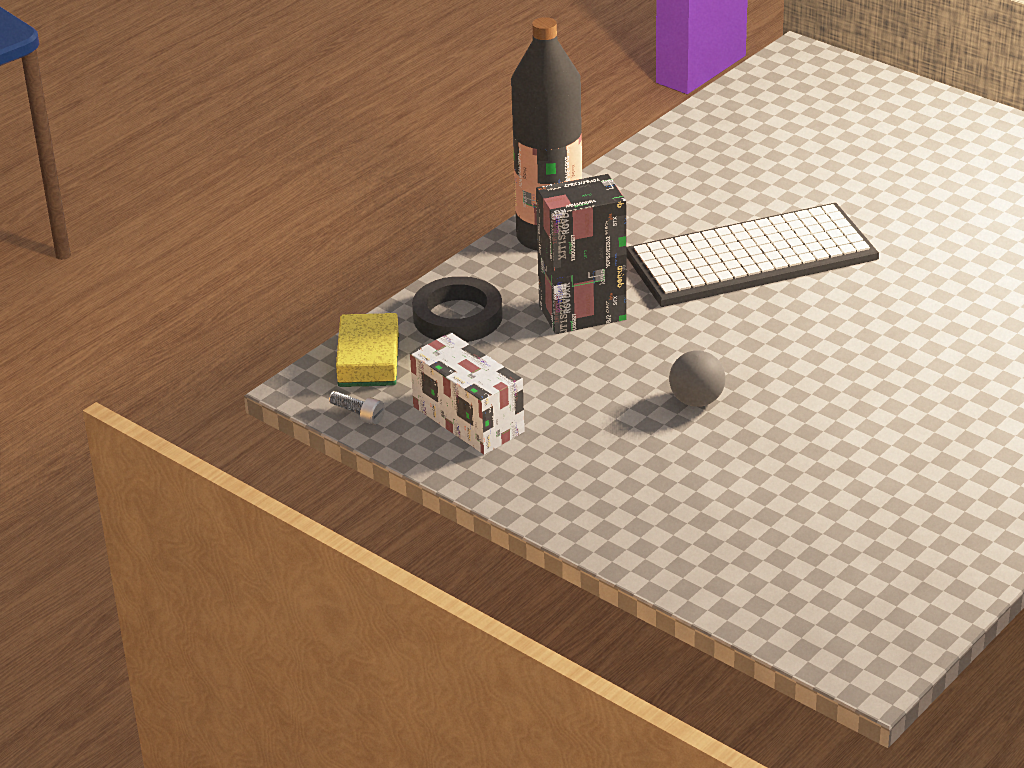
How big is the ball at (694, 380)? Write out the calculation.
Actual size ≈ 6.6 cm
Opposite edges: (677, 398), (716, 358)
Apparent size = √((716 − 677)² + (398 − 358)²) = 56 px
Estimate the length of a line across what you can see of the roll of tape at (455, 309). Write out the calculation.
Actual size ≈ 11.0 cm
Opposite edges: (413, 309), (501, 309)
Apparent size = 501 − 413 = 88 px
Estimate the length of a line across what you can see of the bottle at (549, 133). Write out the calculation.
Actual size ≈ 8.6 cm
Opposite edges: (513, 134), (581, 133)
Apparent size = √((581 − 513)² + (134 − 133)²) = 68 px
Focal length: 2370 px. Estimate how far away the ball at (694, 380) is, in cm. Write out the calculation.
Depth = focal length × actual size / apparent size = 2370 × 6.6 / 56 = 279.3 cm
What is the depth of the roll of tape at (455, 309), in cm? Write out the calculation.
Depth = focal length × actual size / apparent size = 2370 × 11.0 / 88 = 296.2 cm
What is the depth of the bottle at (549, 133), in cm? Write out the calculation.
Depth = focal length × actual size / apparent size = 2370 × 8.6 / 68 = 299.7 cm
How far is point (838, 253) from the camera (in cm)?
304.3
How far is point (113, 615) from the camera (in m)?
3.603
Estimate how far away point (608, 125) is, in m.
4.737
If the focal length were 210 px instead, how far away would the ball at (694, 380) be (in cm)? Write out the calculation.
Depth = focal length × actual size / apparent size = 210 × 6.6 / 56 = 24.8 cm
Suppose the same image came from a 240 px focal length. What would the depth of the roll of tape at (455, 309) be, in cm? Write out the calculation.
Depth = focal length × actual size / apparent size = 240 × 11.0 / 88 = 30.0 cm
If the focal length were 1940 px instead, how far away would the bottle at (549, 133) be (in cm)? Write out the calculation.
Depth = focal length × actual size / apparent size = 1940 × 8.6 / 68 = 245.4 cm
